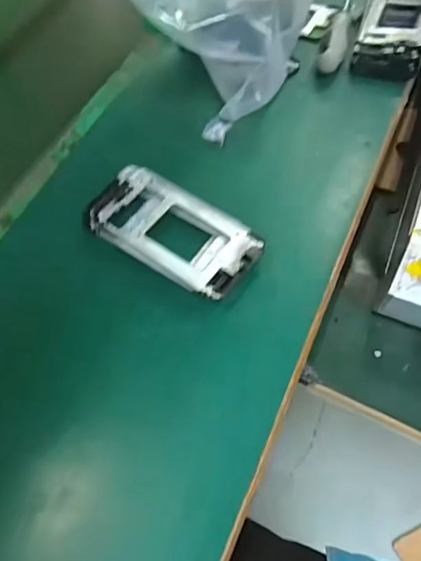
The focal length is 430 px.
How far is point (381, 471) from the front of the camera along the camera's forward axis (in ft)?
3.215

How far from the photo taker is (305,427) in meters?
1.036

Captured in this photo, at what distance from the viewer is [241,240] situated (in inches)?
15.29

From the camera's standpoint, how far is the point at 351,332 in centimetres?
50.8

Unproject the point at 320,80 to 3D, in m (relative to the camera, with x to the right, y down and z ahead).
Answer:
(0.131, -0.239, 0.514)

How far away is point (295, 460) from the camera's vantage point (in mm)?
1014

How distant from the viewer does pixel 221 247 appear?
15.41 inches

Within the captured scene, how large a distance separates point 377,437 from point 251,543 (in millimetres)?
601

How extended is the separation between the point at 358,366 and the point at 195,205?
261 millimetres

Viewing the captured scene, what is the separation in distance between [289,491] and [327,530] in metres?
0.115

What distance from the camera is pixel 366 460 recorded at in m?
0.994

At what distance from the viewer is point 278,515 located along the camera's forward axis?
987 mm

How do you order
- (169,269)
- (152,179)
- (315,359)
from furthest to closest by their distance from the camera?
1. (315,359)
2. (152,179)
3. (169,269)

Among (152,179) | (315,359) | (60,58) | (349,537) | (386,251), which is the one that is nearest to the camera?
(152,179)

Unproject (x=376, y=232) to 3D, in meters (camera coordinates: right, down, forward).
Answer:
(0.220, -0.064, 0.572)

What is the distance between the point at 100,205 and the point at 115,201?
0.57 inches

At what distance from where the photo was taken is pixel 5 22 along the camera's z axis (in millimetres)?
743

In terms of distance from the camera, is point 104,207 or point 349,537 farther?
point 349,537

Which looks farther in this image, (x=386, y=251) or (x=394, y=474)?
(x=394, y=474)

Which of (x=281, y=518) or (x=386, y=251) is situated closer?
(x=386, y=251)

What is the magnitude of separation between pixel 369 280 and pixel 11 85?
2.354ft

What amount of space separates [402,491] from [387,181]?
728mm

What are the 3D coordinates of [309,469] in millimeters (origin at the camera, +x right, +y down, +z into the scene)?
(231, 444, 1009)
